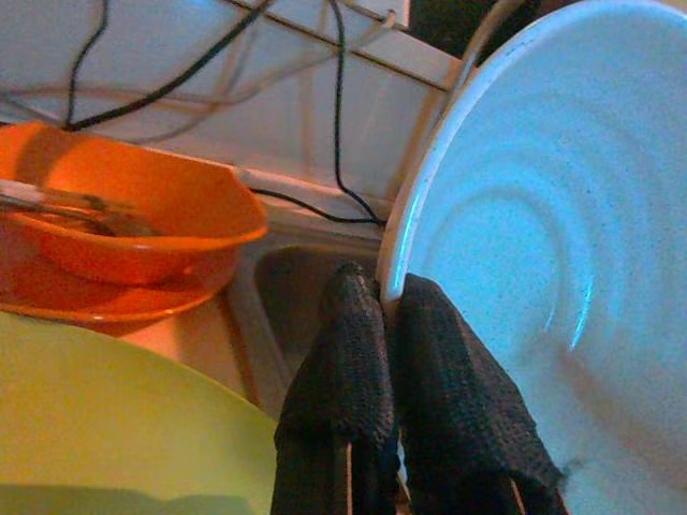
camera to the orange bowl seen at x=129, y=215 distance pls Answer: I'd estimate 13.2 inches.
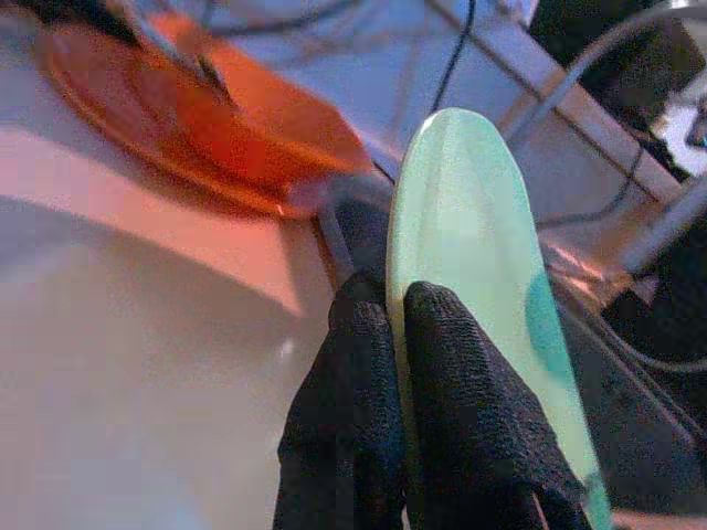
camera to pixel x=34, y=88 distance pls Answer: I'd estimate 9.9 inches.
